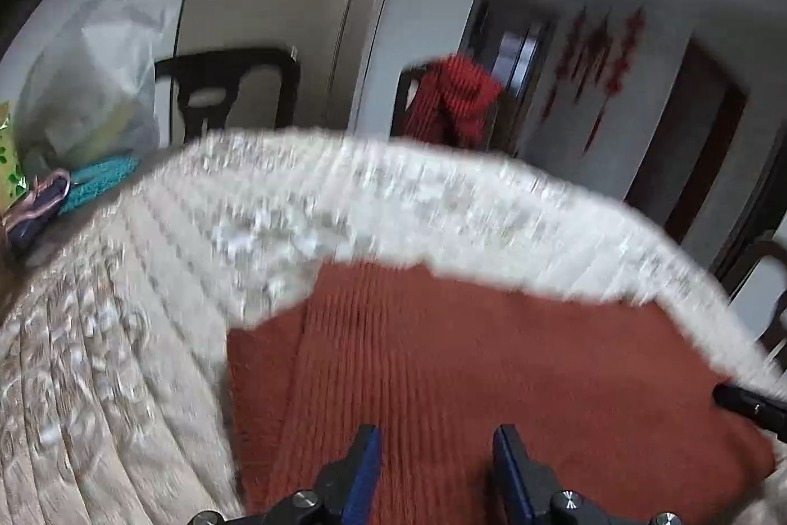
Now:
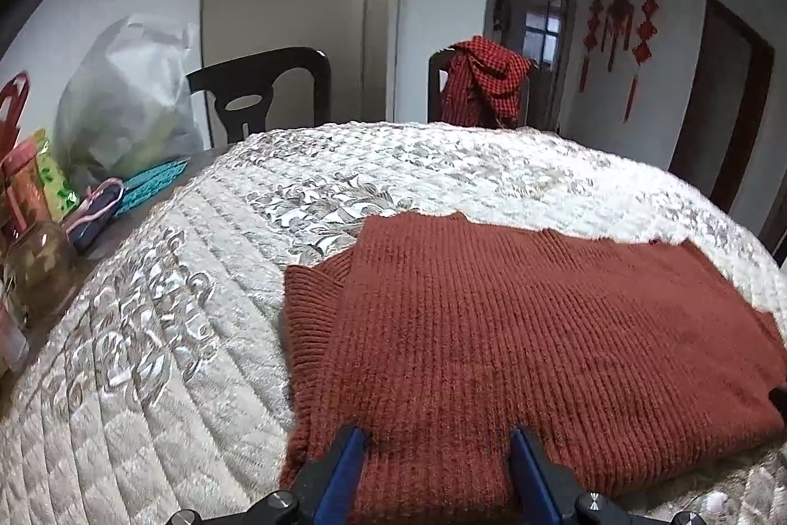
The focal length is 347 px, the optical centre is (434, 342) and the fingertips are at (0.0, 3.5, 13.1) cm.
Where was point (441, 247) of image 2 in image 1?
[400, 311]
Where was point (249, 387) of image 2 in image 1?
[191, 471]
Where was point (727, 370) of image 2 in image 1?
[687, 453]
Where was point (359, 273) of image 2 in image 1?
[314, 333]
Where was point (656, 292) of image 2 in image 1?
[622, 364]
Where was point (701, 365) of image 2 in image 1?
[666, 449]
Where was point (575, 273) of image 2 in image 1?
[542, 342]
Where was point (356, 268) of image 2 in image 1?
[311, 326]
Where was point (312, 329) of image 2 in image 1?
[260, 399]
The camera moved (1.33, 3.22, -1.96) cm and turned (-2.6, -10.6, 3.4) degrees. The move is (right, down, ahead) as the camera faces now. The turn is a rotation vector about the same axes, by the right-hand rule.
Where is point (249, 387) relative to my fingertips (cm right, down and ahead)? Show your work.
Match in image 1: (191, 471)
Lens distortion: too large to triangulate
Estimated depth ≈ 14.8 cm
Right of the camera ≈ -8.9 cm
Down from the camera ≈ 2.1 cm
Offset = (right, down, depth) − fingertips = (-8.9, 2.1, 14.8) − (0.0, 3.5, 13.1) = (-8.9, -1.4, 1.7) cm
Would the fingertips close on that exact spot? no
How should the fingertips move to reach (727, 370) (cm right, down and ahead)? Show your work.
Match in image 1: (687, 453)
Lens distortion: noticeable, but triangulation still works here
Corrected for the turn = (687, 453) rotated by (2.6, 10.6, -3.4) degrees = (805, 434)
Shift in x = 805 − 727 = 78 px
Pixels from centre = 805 − 434 = 371 px
Depth = (focal length × move right − pixels from centre × move ahead) ÷ shift = (347 × 1.33 − 371 × (-1.96)) ÷ 78 = (461.51 − (-727.16)) ÷ 78 = 1188.67 ÷ 78 = 15.2 cm
Right of the camera ≈ 17.6 cm
Down from the camera ≈ 1.7 cm
Offset = (right, down, depth) − fingertips = (17.6, 1.7, 15.2) − (0.0, 3.5, 13.1) = (17.6, -1.8, 2.1) cm
Would the fingertips close on that exact spot? no
